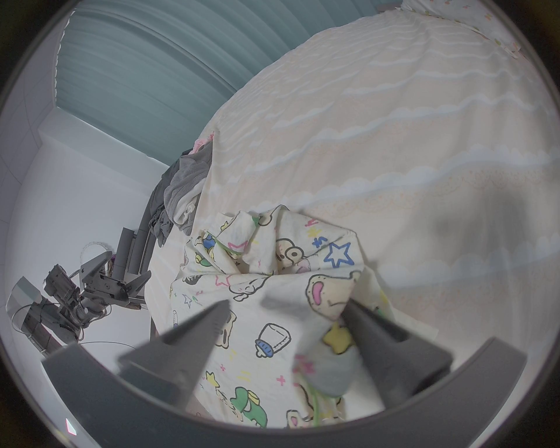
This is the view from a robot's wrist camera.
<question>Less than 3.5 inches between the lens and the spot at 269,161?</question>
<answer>No.</answer>
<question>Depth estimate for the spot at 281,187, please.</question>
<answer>183 millimeters.</answer>
